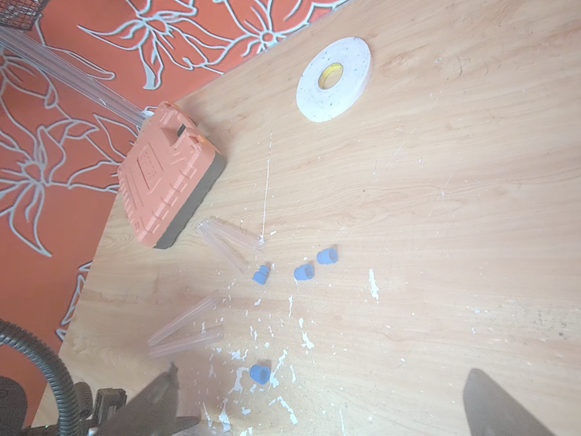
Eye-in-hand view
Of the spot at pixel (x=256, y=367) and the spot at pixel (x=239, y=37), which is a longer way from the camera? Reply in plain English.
Out of the spot at pixel (x=256, y=367) and the spot at pixel (x=239, y=37), the one further from the camera is the spot at pixel (x=239, y=37).
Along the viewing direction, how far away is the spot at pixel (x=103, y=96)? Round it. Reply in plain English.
The scene depth at the spot at pixel (x=103, y=96) is 86 centimetres.
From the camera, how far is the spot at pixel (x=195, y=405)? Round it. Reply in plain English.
In camera coordinates, the spot at pixel (x=195, y=405) has a depth of 38 centimetres.
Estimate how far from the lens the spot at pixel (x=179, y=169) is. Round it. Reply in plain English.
The range from the camera to the spot at pixel (x=179, y=169) is 51 centimetres.
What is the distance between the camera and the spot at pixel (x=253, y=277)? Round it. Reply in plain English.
The estimated depth of the spot at pixel (x=253, y=277) from the camera is 37 centimetres.
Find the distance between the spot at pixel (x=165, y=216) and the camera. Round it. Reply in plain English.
The scene depth at the spot at pixel (x=165, y=216) is 51 centimetres.
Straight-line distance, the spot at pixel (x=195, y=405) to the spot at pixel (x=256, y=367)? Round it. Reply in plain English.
The Euclidean distance from the spot at pixel (x=195, y=405) to the spot at pixel (x=256, y=367) measures 12 centimetres.
